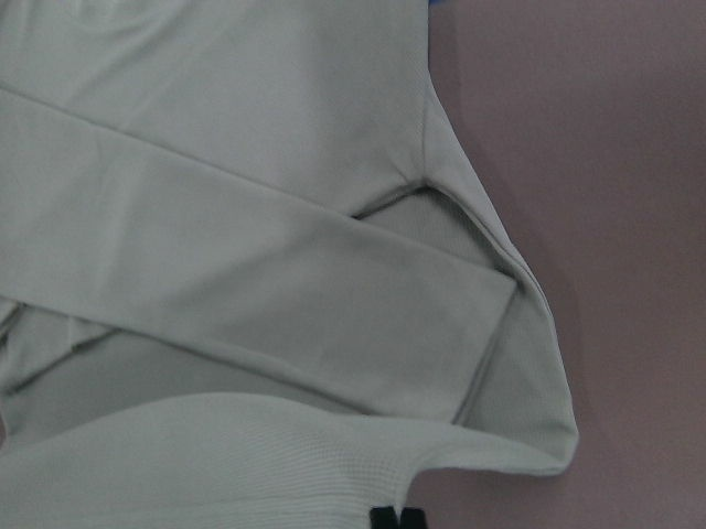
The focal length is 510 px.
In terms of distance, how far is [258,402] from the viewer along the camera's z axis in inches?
9.49

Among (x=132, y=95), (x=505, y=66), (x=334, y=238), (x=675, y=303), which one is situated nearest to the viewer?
(x=675, y=303)

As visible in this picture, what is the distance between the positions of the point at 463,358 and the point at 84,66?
15.21 inches

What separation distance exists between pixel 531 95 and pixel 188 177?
0.254 metres

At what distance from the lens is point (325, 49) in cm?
34.8

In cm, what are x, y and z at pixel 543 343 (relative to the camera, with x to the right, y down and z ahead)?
(11.4, 4.9, 30.8)

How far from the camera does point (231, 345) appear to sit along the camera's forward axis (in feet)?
1.285

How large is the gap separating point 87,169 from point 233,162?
0.474 ft

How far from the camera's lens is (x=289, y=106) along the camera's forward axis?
362 mm

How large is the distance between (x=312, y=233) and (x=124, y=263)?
174 millimetres

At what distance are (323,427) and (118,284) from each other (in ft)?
0.935

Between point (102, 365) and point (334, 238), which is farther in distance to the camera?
point (102, 365)

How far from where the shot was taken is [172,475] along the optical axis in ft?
0.815

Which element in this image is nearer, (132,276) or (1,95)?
(132,276)

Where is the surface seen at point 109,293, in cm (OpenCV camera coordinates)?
(-20.6, 2.6, 43.0)

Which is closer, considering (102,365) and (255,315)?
(255,315)

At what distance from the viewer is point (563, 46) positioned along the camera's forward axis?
11.73 inches

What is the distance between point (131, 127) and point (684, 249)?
399mm

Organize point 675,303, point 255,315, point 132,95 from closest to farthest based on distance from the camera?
1. point 675,303
2. point 255,315
3. point 132,95

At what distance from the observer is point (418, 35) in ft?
1.067

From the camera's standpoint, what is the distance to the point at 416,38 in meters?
0.326

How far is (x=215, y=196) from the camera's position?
389 millimetres

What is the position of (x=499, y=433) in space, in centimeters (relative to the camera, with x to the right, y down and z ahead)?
(9.1, 10.8, 32.1)
